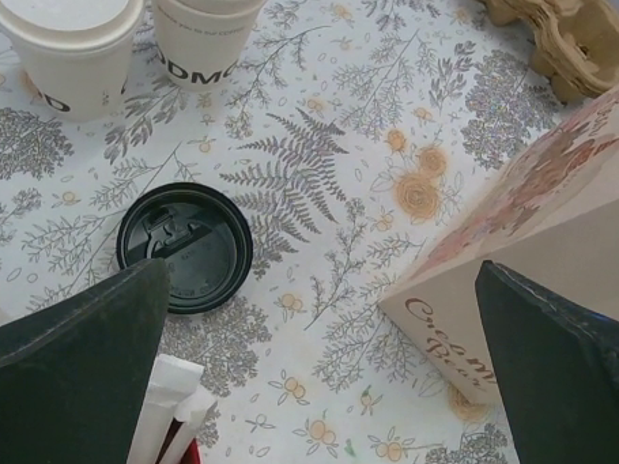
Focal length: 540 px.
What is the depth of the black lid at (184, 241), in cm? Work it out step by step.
True size ~ 9.3 cm
Edges: (138, 199), (237, 290)
Size in the image = sqrt((237 - 138)**2 + (290 - 199)**2) = 134 px
Depth = focal length * true size / size in the image = 540 * 9.3 / 134 = 37.5 cm
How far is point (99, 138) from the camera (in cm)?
40.6
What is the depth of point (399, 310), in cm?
40.7
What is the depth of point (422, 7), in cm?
56.4
